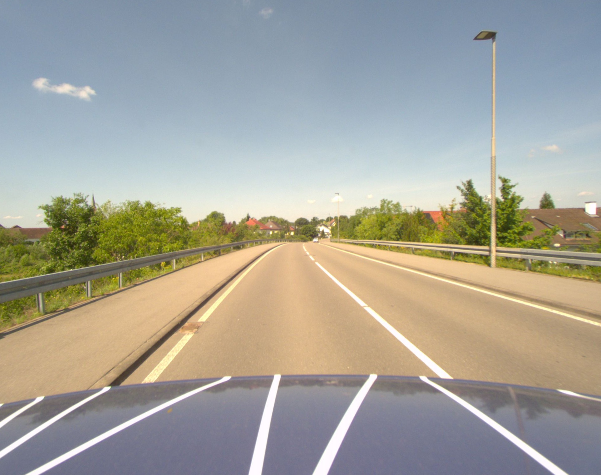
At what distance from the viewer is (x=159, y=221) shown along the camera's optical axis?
54.6 ft

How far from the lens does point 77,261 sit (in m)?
13.2

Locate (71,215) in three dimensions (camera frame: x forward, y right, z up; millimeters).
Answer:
(13921, -12031, 1123)

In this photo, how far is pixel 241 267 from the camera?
13.1 metres

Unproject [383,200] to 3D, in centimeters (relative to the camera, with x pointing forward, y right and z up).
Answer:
(2917, 814, 374)

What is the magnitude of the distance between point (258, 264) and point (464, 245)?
9822 mm

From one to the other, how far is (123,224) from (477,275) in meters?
16.2

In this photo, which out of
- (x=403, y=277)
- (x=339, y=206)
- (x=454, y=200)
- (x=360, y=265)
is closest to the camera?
(x=403, y=277)

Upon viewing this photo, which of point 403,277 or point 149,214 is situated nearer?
point 403,277

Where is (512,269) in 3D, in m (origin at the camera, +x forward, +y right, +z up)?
(10.41, 7.20, -1.09)

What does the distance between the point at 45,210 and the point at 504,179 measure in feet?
68.5

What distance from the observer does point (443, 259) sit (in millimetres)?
14107

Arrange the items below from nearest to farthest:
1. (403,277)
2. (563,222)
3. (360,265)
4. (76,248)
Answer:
(403,277) < (360,265) < (76,248) < (563,222)

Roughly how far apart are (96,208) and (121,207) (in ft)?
7.46

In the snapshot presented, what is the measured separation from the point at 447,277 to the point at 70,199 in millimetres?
18631

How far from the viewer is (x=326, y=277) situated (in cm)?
1031

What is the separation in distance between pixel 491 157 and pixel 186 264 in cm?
1333

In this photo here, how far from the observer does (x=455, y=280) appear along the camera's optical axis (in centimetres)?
899

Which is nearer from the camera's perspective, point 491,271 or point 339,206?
point 491,271

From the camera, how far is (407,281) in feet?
30.8

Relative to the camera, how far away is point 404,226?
76.6 ft

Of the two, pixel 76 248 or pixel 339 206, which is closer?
pixel 76 248

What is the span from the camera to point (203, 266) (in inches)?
522
